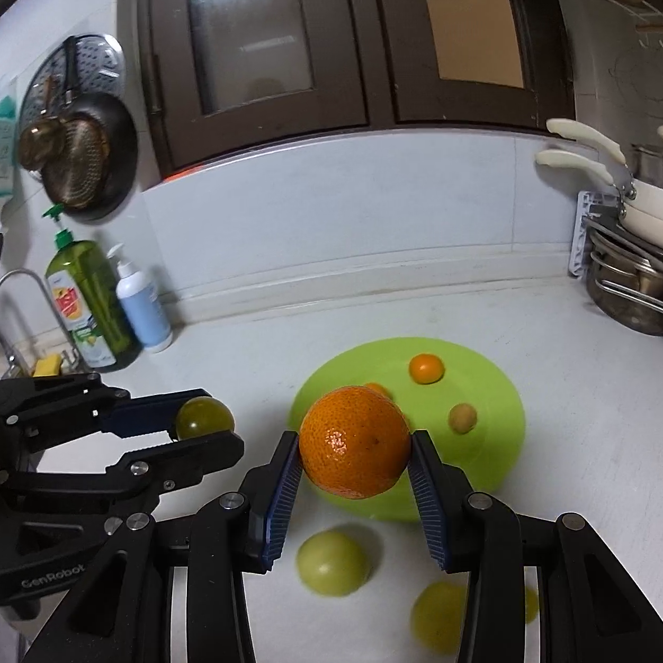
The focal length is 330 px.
(1) A shout from the camera bounces off each object. Which of the large orange at column 354, row 442 or the brownish fruit at column 463, row 419 sends its echo back slower?
Solution: the brownish fruit
(2) Counting objects from the left edge of the photo, would the large orange at column 354, row 442 be counted before the brownish fruit at column 463, row 419?
Solution: yes
(3) To move the plate at column 499, row 421 off the picture by the shortest route, should it be slid left or right?
Solution: right
(4) If a portrait-mode effect kept the foreground crisp and blurred the background, which of the brownish fruit at column 463, row 419 or the large orange at column 354, row 442 would end up blurrier?
Solution: the brownish fruit
(5) If the large orange at column 354, row 442 stays put and the brownish fruit at column 463, row 419 is nudged sideways toward it, is the brownish fruit at column 463, row 419 nudged right or left?
Solution: left
